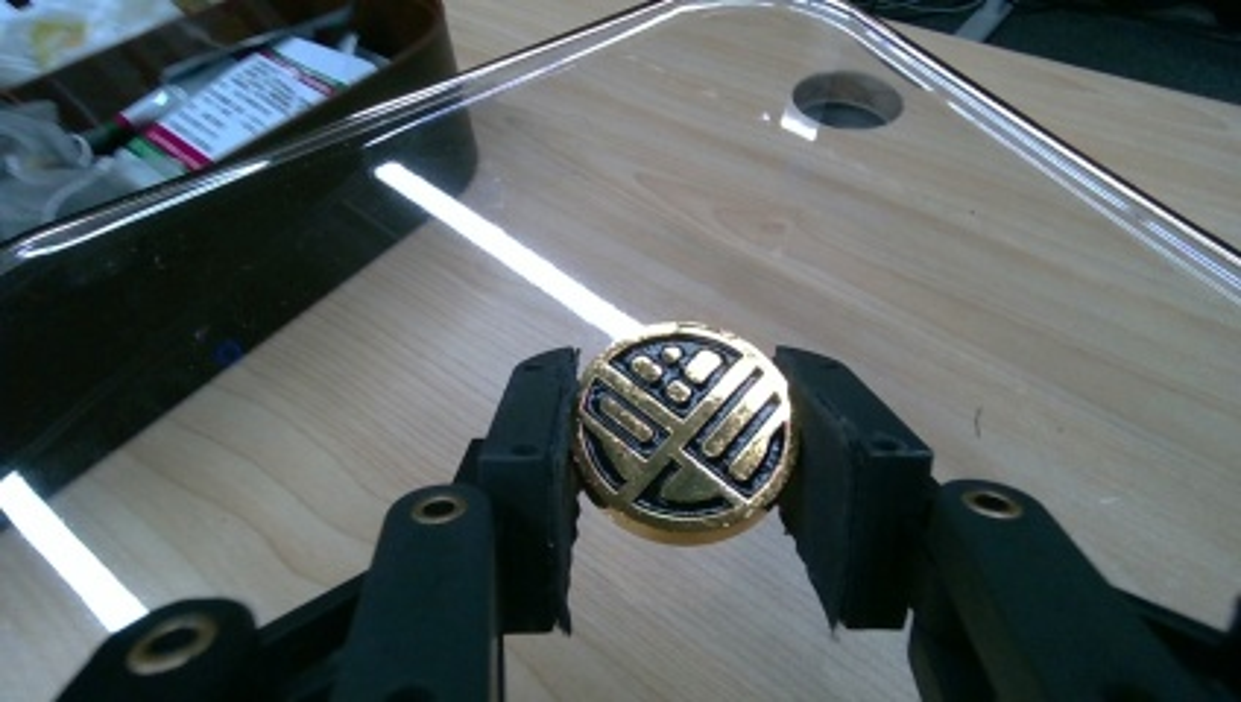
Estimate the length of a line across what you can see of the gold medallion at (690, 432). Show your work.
Actual span ≈ 2.7 cm
Endpoints: (578, 432), (791, 432)
Span in the image = 791 - 578 = 213 px
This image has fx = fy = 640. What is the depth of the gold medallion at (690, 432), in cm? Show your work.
Distance = focal length * actual span / span in the image = 640 * 2.7 / 213 = 8.1 cm
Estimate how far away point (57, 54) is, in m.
0.257
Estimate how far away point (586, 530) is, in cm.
17.3
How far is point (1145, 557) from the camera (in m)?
0.162
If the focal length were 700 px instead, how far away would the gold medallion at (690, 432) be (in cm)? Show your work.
Distance = focal length * actual span / span in the image = 700 * 2.7 / 213 = 8.9 cm
